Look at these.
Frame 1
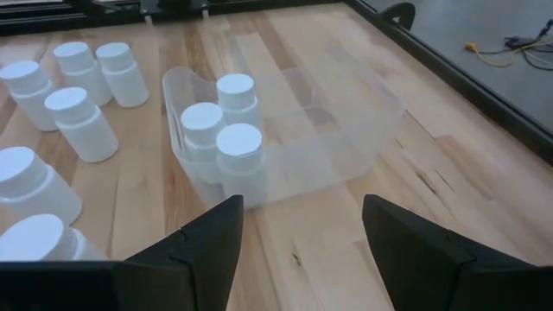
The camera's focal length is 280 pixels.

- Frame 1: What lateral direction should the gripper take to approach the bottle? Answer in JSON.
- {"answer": "left"}
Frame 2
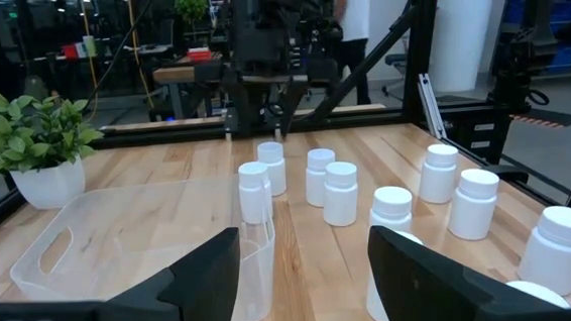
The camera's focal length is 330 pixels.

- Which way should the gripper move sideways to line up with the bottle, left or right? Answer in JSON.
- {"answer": "right"}
